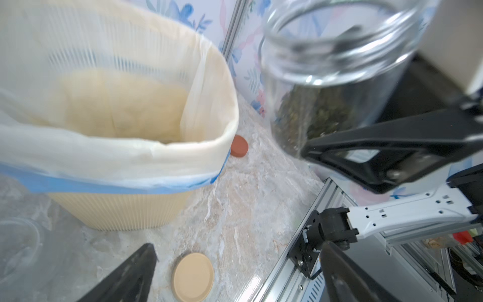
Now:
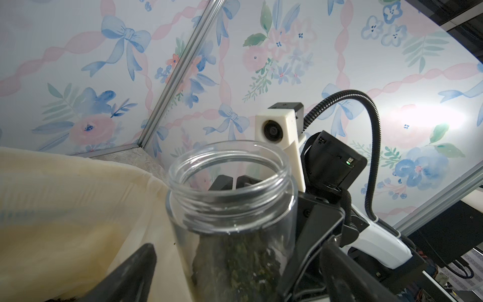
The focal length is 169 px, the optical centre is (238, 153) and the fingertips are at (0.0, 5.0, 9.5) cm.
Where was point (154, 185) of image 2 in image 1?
[205, 44]
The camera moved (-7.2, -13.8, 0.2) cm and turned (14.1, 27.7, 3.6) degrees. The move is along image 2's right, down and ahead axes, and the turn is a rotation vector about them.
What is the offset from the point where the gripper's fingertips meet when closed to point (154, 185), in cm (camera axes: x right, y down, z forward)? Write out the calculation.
Same point in image 1: (205, 44)
Lens distortion: small, but non-square pixels can throw off triangulation
Depth ≈ 25.6 cm
Right of the camera ≈ -12.6 cm
Down from the camera ≈ 4.4 cm
From the fingertips = (right, down, depth) - fingertips = (-12.6, 4.4, 25.6) - (0.0, 5.0, 9.5) = (-12.6, -0.6, 16.1) cm
Between the fingers? no
